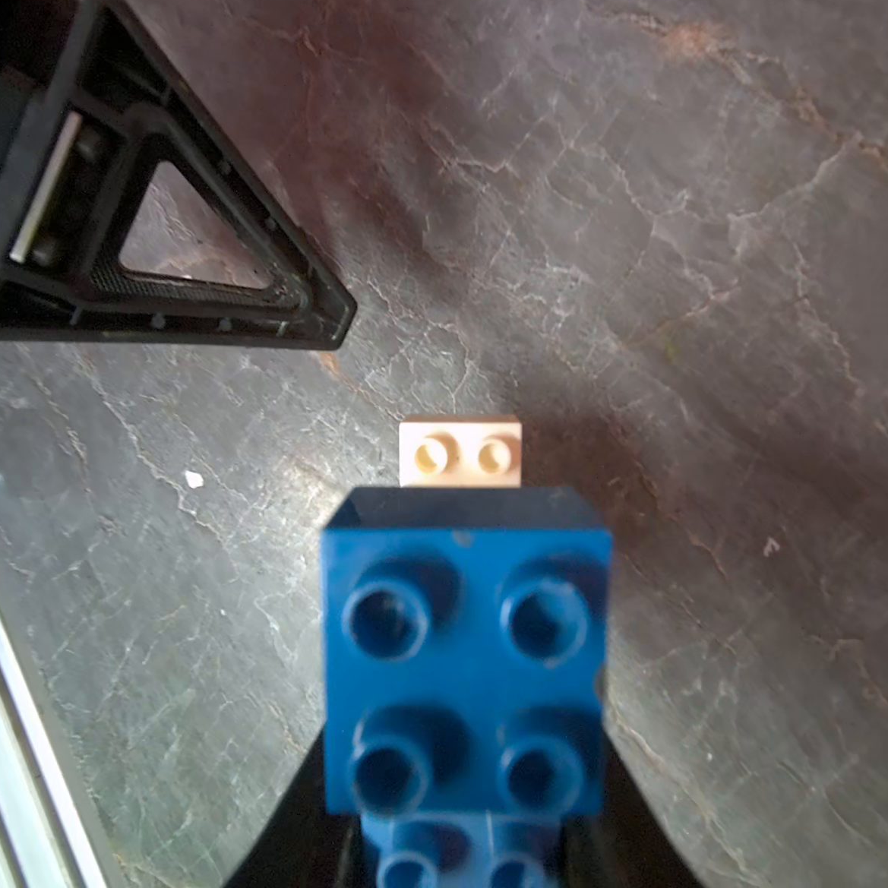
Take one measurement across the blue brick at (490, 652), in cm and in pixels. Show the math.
True span ≈ 3.2 cm
Edges: (326, 650), (604, 654)
Span in pixels = √((604 - 326)² + (654 - 650)²) = 278 px
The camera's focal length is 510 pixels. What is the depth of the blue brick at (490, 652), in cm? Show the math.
Distance from the camera = focal length × true span / span in pixels = 510 × 3.2 / 278 = 5.9 cm
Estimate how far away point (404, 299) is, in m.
0.20
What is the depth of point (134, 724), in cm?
21.8
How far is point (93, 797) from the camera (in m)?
0.22
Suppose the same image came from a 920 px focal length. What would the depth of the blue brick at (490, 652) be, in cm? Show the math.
Distance from the camera = focal length × true span / span in pixels = 920 × 3.2 / 278 = 10.6 cm
